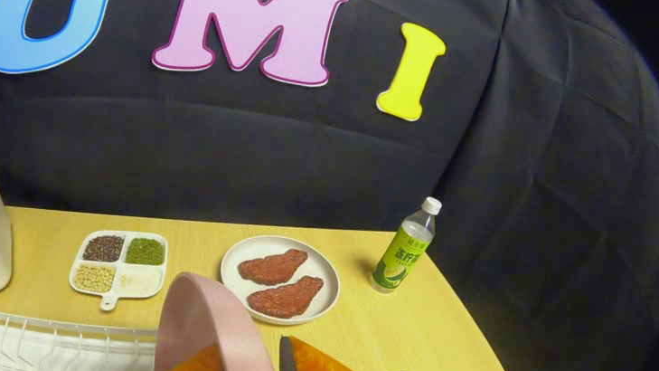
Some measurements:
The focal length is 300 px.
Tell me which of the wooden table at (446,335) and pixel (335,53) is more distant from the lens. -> Pixel (335,53).
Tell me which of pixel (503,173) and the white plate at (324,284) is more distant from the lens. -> Pixel (503,173).
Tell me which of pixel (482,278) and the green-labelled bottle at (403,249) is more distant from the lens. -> Pixel (482,278).
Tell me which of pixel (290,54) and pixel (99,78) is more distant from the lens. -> Pixel (290,54).
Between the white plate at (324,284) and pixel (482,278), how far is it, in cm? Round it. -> 65 cm.
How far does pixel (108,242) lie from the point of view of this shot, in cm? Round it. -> 37 cm.
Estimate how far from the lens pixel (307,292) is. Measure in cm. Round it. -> 42 cm.
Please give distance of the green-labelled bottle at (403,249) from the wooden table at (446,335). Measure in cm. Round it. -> 21 cm.
